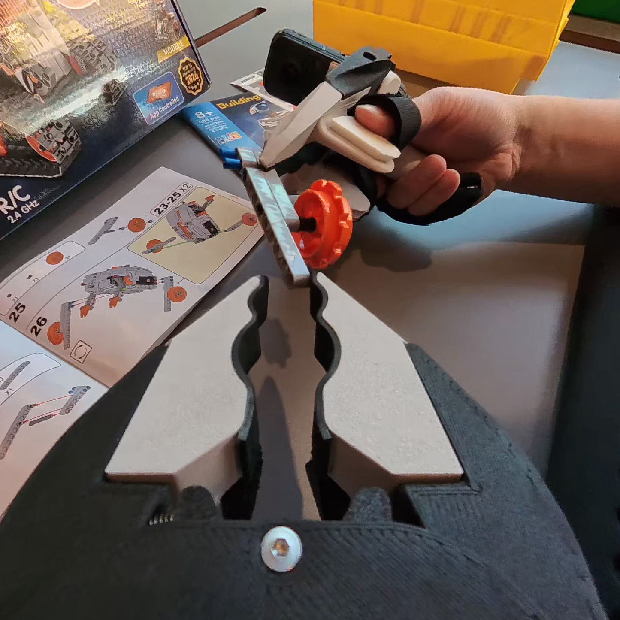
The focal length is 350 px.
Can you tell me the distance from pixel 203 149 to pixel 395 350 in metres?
0.324

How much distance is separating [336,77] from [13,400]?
245mm

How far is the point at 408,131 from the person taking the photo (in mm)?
197

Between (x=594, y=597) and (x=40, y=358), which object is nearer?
(x=594, y=597)

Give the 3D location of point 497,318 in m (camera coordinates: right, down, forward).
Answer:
(0.132, 0.006, 0.253)

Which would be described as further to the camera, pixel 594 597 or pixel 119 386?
pixel 119 386

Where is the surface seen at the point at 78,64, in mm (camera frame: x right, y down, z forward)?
(-175, -184, 250)

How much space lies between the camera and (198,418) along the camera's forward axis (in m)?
0.073

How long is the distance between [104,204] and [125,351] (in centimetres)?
15.4

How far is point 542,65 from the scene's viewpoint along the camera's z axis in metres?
0.381

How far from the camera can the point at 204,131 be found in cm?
34.3

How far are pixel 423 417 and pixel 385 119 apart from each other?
0.174 meters

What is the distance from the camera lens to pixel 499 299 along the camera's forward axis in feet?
0.858

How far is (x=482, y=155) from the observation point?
23.9 cm

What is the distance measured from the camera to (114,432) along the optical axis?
69mm

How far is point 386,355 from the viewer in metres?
0.092

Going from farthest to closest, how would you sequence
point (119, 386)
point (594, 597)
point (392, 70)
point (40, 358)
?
point (392, 70) > point (40, 358) > point (119, 386) > point (594, 597)

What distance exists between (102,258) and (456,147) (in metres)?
0.259

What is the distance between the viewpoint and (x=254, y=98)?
0.391 meters

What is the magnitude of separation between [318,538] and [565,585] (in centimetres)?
3.6

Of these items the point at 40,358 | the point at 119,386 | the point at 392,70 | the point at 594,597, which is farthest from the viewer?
the point at 392,70

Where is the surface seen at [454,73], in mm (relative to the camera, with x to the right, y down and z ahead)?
(173, -285, 428)
